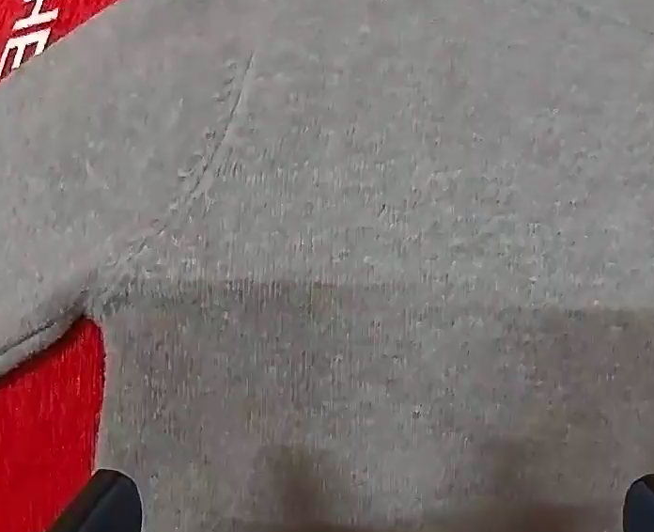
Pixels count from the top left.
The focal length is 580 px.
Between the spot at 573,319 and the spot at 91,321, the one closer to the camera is the spot at 573,319.
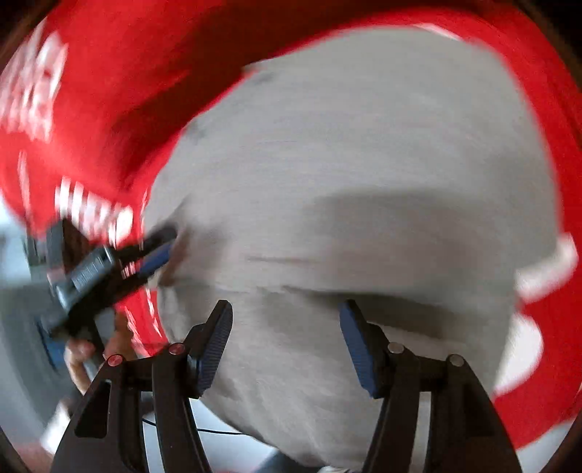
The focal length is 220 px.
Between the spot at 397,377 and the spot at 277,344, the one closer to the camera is the spot at 397,377.
